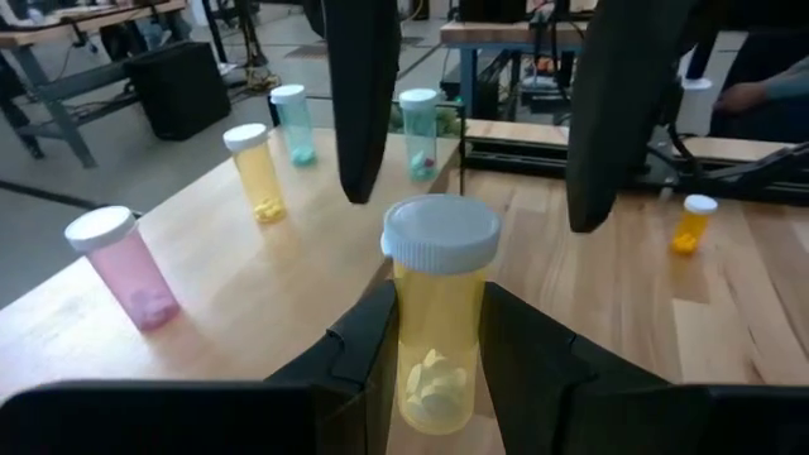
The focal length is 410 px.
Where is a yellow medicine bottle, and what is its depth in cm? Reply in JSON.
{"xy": [443, 226], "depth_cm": 9.0}
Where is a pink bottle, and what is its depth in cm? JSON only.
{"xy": [103, 234], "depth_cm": 17.6}
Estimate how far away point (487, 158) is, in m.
0.610
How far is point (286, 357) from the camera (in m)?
0.188
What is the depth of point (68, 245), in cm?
199.4
